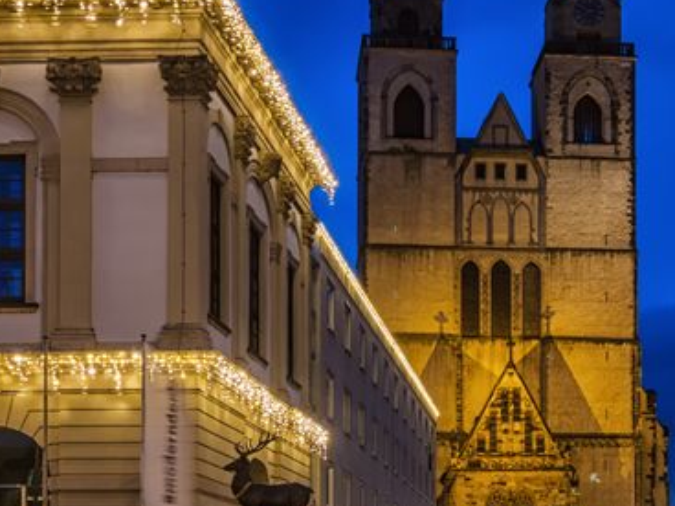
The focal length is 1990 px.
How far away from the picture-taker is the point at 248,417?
37.2 metres

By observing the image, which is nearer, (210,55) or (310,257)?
(210,55)

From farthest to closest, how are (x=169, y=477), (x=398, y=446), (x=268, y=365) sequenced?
(x=398, y=446) > (x=268, y=365) > (x=169, y=477)

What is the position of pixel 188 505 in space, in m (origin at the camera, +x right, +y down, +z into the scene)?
(-2.41, 4.07, 31.98)

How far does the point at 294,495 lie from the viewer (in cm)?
3028

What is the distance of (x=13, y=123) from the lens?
33.9 m

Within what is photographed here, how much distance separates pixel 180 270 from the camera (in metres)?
32.9

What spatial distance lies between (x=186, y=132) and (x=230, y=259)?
365cm

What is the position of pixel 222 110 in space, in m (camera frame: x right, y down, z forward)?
(-2.05, -2.53, 35.75)

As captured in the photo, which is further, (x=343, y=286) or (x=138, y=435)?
(x=343, y=286)

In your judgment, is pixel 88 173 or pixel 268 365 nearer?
pixel 88 173

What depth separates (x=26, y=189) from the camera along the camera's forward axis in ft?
111

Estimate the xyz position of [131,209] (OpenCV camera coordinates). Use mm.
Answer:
(-3439, -713, 33307)

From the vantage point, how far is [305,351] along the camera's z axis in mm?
46061

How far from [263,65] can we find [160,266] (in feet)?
20.4

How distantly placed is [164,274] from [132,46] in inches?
152

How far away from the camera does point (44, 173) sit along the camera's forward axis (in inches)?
1317

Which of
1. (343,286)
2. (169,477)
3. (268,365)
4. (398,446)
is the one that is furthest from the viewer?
(398,446)

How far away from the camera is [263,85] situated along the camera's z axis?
127 feet

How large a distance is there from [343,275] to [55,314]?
21664 mm

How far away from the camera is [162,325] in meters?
32.8

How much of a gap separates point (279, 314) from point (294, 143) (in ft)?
12.7

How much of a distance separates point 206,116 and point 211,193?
7.11 feet
